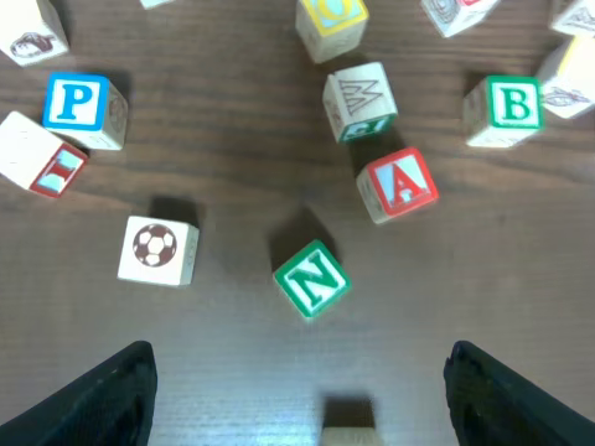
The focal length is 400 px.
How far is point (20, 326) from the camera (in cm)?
21.5
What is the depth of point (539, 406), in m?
0.063
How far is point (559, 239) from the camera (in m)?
0.239
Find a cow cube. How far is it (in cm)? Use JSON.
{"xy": [20, 26], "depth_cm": 20.7}
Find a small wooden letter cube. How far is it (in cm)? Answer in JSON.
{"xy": [161, 240], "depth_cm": 19.6}
